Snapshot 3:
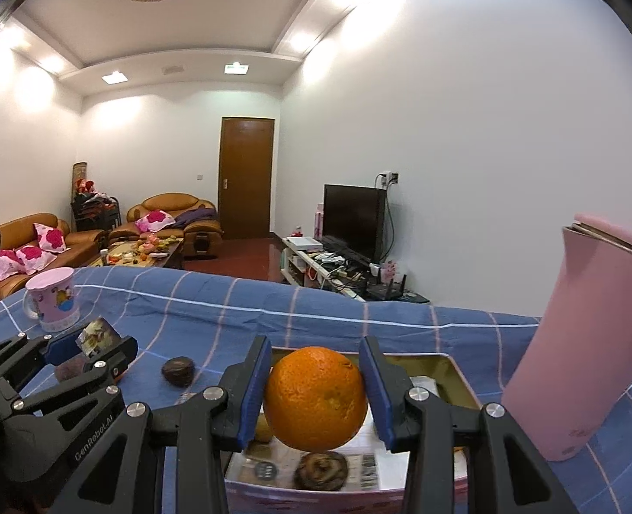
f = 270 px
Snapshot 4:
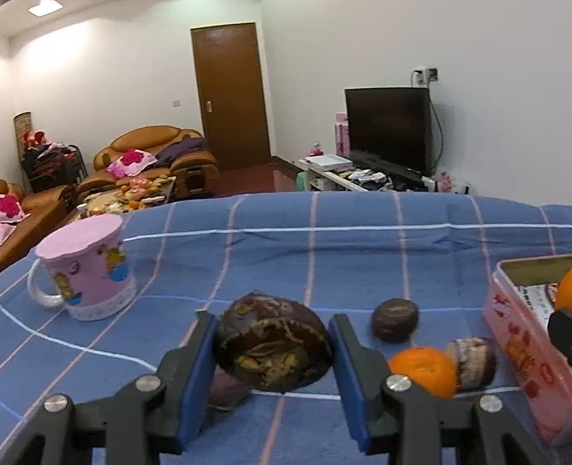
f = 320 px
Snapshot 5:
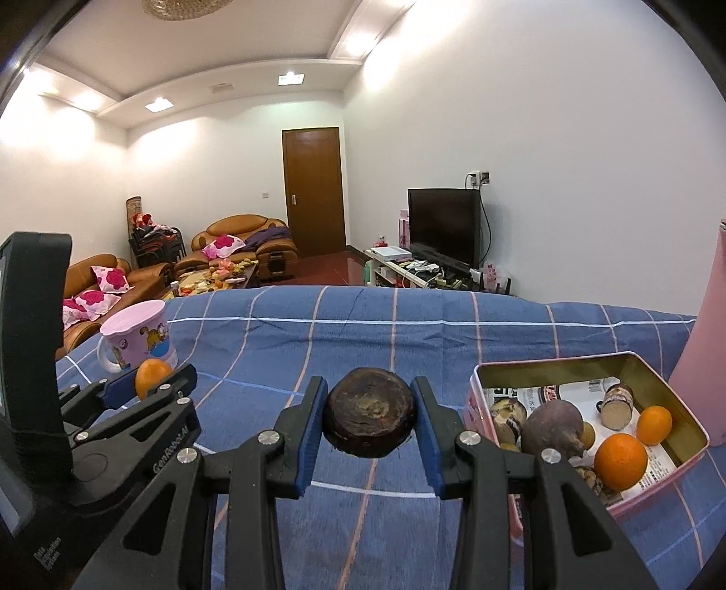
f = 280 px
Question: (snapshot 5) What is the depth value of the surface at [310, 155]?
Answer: 3755 millimetres

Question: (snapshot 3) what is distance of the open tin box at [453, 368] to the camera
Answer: 224 millimetres

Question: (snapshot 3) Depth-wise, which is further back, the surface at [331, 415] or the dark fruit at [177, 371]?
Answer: The dark fruit at [177, 371]

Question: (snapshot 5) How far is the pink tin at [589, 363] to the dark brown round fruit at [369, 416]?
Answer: 241 millimetres

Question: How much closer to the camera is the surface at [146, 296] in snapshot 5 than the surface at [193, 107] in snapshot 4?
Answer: 1735 millimetres

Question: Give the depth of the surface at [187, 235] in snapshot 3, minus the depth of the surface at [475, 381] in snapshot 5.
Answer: 2823 millimetres

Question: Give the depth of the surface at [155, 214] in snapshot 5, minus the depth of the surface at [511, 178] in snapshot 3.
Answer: 2356 millimetres

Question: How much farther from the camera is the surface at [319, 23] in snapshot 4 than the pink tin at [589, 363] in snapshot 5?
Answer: 2157 millimetres

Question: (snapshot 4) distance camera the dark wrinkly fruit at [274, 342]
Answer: 94 millimetres

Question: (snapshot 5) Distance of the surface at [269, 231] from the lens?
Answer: 3352 millimetres

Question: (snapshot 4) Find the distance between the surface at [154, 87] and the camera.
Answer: 3629 millimetres

